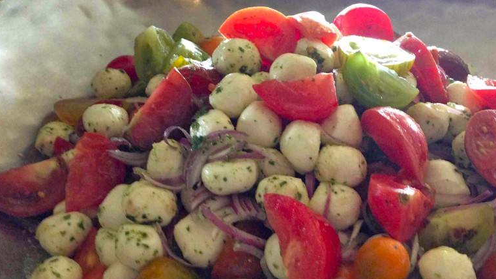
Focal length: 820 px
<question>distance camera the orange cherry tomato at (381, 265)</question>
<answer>approx. 34.0 cm</answer>
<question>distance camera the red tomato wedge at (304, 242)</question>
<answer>approx. 34.1 cm</answer>
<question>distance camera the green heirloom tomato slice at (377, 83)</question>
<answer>approx. 39.1 cm</answer>
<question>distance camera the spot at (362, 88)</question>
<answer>approx. 39.4 cm</answer>
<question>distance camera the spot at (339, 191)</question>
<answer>approx. 36.8 cm</answer>
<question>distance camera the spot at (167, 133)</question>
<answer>approx. 39.9 cm</answer>
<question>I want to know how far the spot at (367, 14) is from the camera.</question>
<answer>approx. 48.7 cm</answer>
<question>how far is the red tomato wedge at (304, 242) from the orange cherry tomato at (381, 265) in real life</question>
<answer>approx. 3.3 cm</answer>
